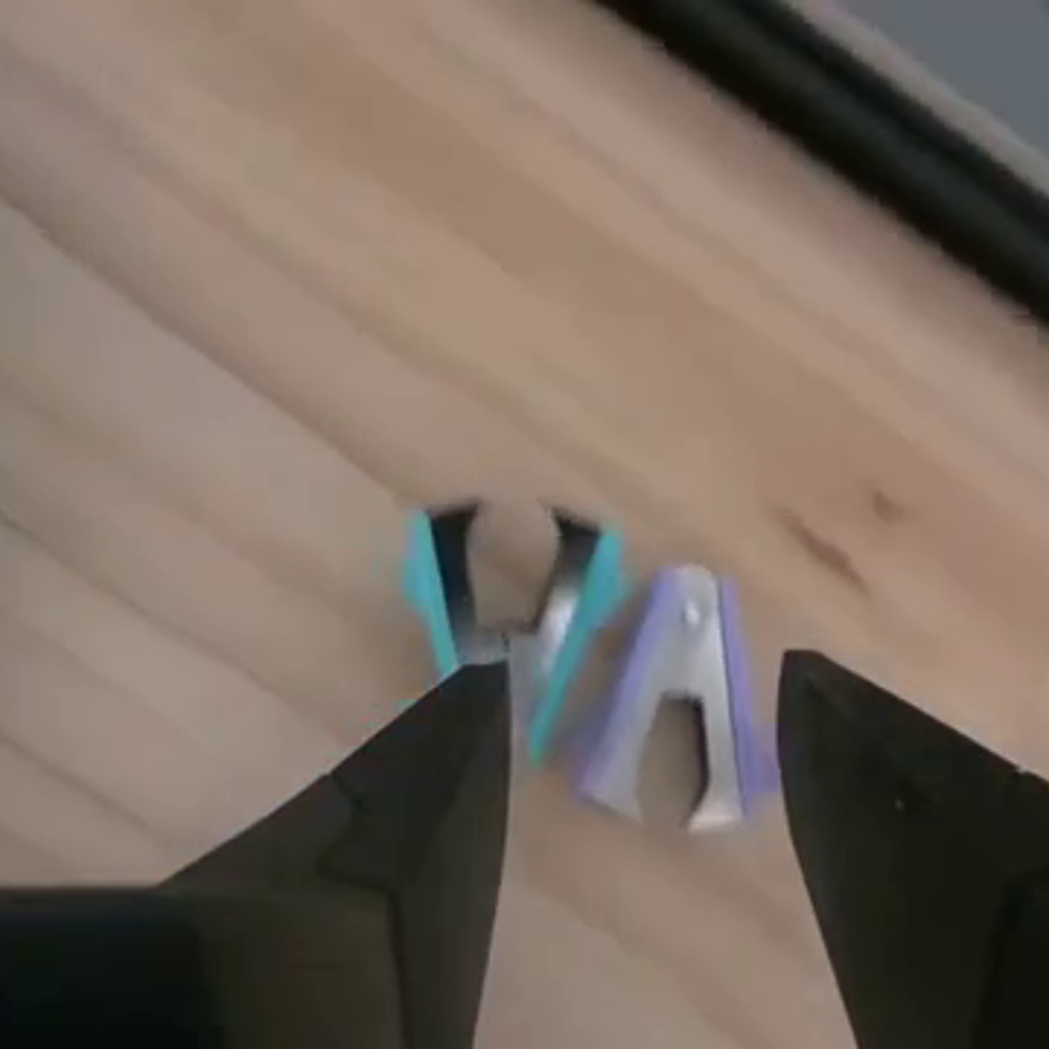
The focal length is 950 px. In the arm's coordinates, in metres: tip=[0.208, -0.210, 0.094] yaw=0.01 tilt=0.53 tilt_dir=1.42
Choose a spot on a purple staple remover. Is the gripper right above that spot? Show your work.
Purple staple remover: pixel (683, 665)
Spot straight below the gripper: (568, 691)
Error right in the image ≈ 0.026 m
Error up in the image ≈ 0.006 m
Image right, in the arm's axes = (cos(yaw), sin(yaw)) = (cos(0.01), sin(0.01)) = (1.000, 0.010)
Image up, in the arm's axes = (-sin(yaw), cos(yaw)) = (-0.010, 1.000)
Move = error right · image right + error up · image up = 0.026 · (1.000, 0.010) + 0.006 · (-0.010, 1.000) = (0.026, 0.006) m
Target = tip + move = (0.208, -0.210) + (0.026, 0.006) = (0.234, -0.204) m
Distance to move = √(0.026² + 0.006²) = 0.027 m
Lined up (within 0.02 m)? 0.027 ≥ 0.02, so no
